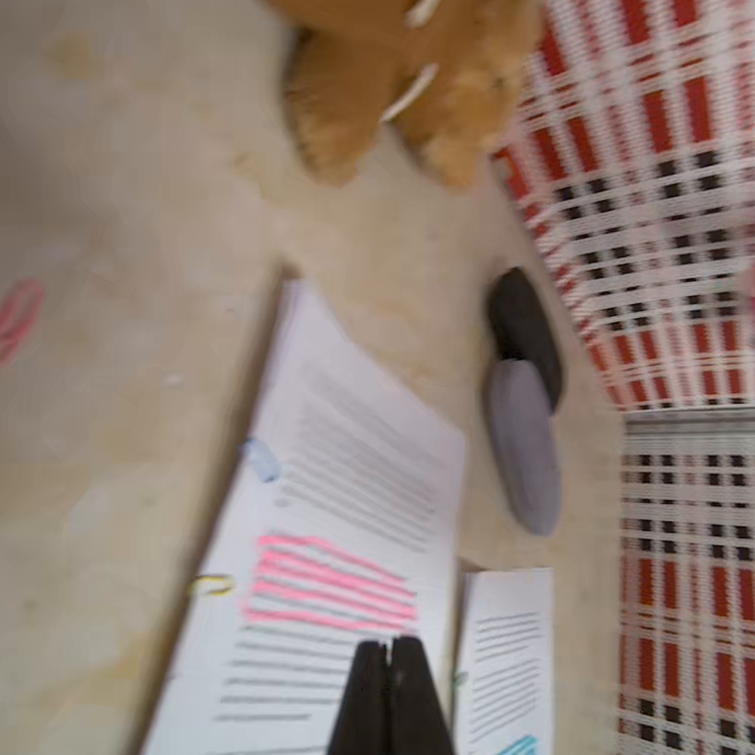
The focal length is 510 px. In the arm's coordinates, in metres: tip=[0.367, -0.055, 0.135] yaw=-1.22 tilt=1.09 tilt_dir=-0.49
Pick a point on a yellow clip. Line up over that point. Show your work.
Yellow clip: pixel (212, 583)
Spot straight below the gripper: (77, 583)
Error right in the image ≈ 0.052 m
Error up in the image ≈ -0.009 m
Image right, in the arm's axes = (cos(yaw), sin(yaw)) = (cos(-1.22), sin(-1.22)) = (0.344, -0.939)
Image up, in the arm's axes = (-sin(yaw), cos(yaw)) = (0.939, 0.344)
Move = error right · image right + error up · image up = 0.052 · (0.344, -0.939) + (-0.009) · (0.939, 0.344) = (0.009, -0.052) m
Target = tip + move = (0.367, -0.055) + (0.009, -0.052) = (0.376, -0.107) m
Length of the move = √(0.009² + (-0.052)²) = 0.053 m
Lined up already (within 0.02 m)? 0.053 ≥ 0.02, so no
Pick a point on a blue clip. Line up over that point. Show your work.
Blue clip: pixel (262, 458)
Spot straight below the gripper: (77, 583)
Error right in the image ≈ 0.075 m
Error up in the image ≈ 0.039 m
Image right, in the arm's axes = (cos(yaw), sin(yaw)) = (cos(-1.22), sin(-1.22)) = (0.344, -0.939)
Image up, in the arm's axes = (-sin(yaw), cos(yaw)) = (0.939, 0.344)
Move = error right · image right + error up · image up = 0.075 · (0.344, -0.939) + 0.039 · (0.939, 0.344) = (0.062, -0.057) m
Target = tip + move = (0.367, -0.055) + (0.062, -0.057) = (0.429, -0.112) m
Length of the move = √(0.062² + (-0.057)²) = 0.084 m
Lined up already (within 0.02 m)? 0.084 ≥ 0.02, so no
